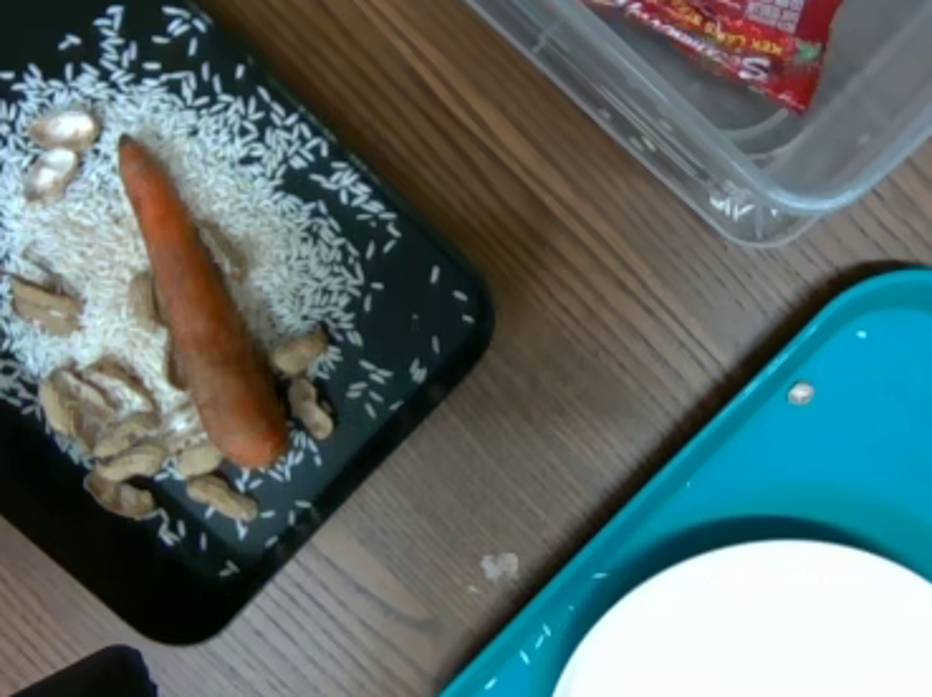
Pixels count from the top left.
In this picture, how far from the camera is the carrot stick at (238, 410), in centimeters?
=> 30.0 cm
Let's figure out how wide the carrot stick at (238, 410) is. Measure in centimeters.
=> 2.4 cm
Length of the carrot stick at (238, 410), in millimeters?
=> 129 mm
